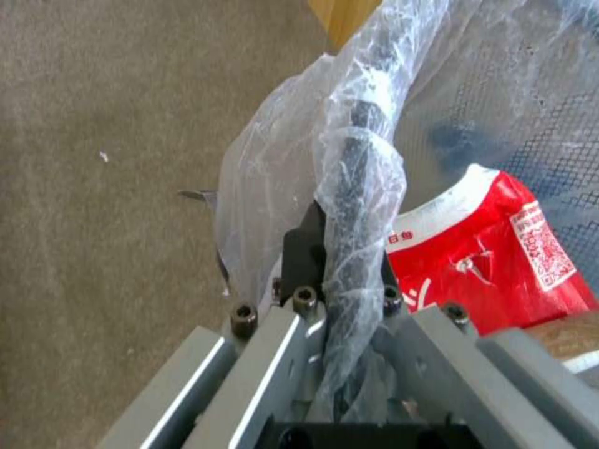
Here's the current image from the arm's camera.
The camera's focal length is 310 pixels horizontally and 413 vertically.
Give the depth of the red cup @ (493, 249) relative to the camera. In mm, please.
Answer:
Approx. 173 millimeters.
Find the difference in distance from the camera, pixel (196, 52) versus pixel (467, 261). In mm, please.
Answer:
Approx. 357 millimeters.
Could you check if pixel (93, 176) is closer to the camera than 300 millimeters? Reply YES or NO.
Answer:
NO.
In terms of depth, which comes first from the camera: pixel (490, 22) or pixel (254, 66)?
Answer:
Pixel (490, 22).
